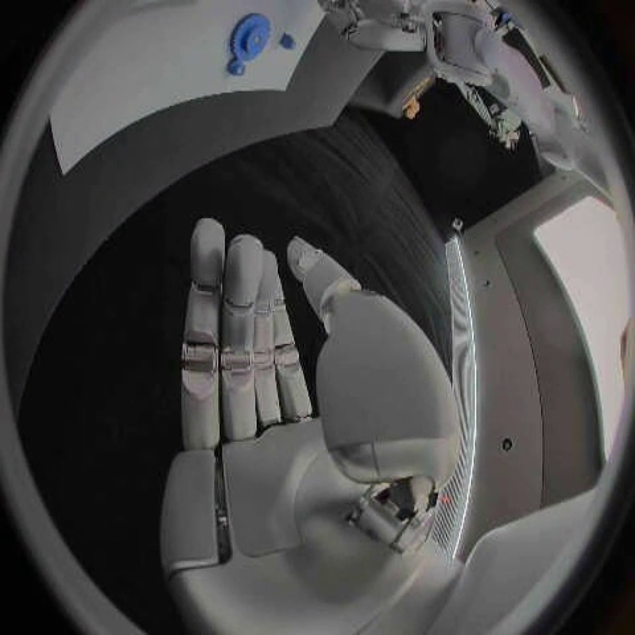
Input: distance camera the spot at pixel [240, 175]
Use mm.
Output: 648 millimetres
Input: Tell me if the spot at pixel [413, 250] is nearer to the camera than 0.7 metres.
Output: no
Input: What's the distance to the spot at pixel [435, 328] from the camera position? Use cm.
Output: 141.0 centimetres
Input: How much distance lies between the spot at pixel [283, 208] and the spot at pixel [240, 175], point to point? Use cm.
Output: 23.2 centimetres
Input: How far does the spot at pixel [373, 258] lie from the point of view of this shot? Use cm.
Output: 104.4 centimetres
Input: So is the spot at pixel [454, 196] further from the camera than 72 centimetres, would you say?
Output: yes
